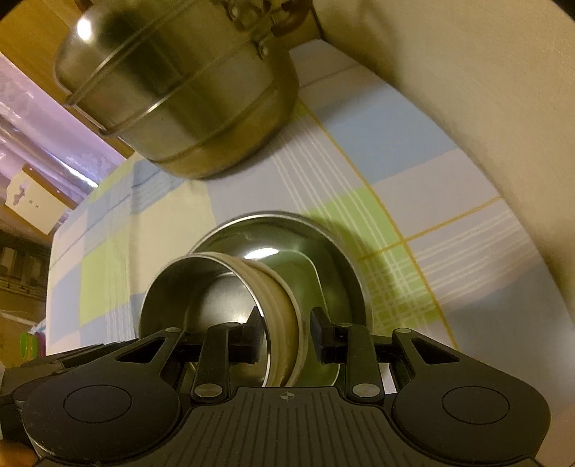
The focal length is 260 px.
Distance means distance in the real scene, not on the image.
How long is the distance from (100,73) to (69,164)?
1553 millimetres

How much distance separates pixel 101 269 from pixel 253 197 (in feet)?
1.070

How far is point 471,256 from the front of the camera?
200 mm

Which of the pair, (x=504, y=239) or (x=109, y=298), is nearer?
(x=504, y=239)

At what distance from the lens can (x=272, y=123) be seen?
0.308m

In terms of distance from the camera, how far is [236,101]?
257 mm

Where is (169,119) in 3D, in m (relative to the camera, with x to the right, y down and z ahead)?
(-0.125, -0.139, 0.247)

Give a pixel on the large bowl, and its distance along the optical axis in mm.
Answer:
(323, 244), 227 mm

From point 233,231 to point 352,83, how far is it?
0.278 meters

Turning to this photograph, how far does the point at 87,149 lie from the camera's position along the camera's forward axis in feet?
3.874

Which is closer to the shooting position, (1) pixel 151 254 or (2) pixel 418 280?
(2) pixel 418 280

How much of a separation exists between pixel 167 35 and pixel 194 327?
0.249 m

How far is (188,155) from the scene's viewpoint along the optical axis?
298 mm

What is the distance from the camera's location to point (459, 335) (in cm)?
18.3

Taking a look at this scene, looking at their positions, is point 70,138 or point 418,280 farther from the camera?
point 70,138

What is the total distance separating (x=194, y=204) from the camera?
0.358 m

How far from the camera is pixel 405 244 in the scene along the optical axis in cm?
23.0

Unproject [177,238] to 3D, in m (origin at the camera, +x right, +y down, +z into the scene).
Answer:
(-0.147, -0.014, 0.348)
